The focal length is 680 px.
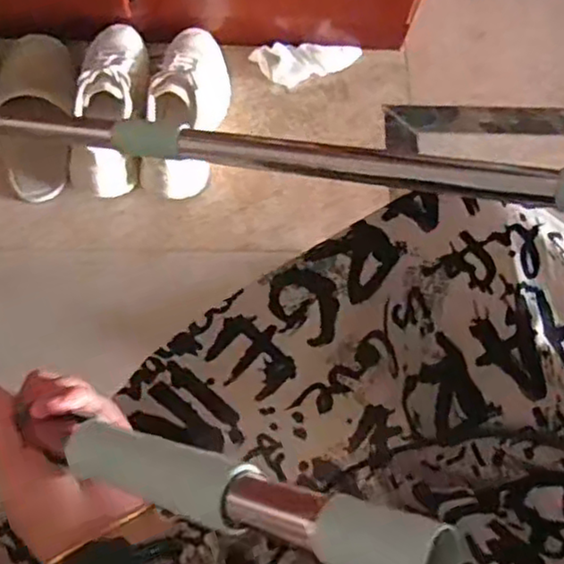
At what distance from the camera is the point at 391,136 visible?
1092 millimetres

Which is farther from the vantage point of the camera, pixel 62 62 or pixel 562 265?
pixel 62 62

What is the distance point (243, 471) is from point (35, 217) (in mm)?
803

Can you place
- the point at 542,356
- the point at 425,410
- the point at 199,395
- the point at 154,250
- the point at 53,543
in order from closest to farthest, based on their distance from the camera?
1. the point at 53,543
2. the point at 542,356
3. the point at 425,410
4. the point at 199,395
5. the point at 154,250

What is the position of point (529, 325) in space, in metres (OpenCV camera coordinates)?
(0.157, 0.028, 0.431)

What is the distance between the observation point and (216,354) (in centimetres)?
57.1

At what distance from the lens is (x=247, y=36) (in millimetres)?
1125

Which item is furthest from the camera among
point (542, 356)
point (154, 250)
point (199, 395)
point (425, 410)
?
point (154, 250)

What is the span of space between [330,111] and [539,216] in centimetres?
62.6

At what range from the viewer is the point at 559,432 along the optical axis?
42.1 centimetres

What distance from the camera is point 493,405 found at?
44.3 cm

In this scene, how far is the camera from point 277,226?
1029mm

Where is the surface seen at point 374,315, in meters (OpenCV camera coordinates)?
(0.071, 0.026, 0.525)

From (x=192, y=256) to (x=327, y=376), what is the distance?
0.475 m

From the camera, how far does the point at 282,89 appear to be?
1.092 meters

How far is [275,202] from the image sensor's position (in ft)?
3.346

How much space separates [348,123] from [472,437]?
0.684 meters

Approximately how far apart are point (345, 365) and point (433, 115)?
0.646m

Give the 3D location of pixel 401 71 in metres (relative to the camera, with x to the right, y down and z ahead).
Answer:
(0.202, -0.355, 1.140)

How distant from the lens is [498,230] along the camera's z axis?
462 millimetres

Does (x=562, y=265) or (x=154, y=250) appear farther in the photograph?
(x=154, y=250)

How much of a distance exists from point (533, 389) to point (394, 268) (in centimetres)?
13.0
